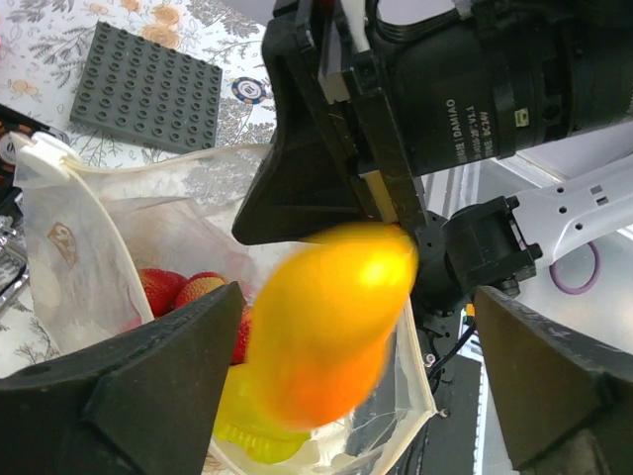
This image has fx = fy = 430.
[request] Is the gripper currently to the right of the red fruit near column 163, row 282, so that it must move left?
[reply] yes
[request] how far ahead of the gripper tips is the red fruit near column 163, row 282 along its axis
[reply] 91 mm
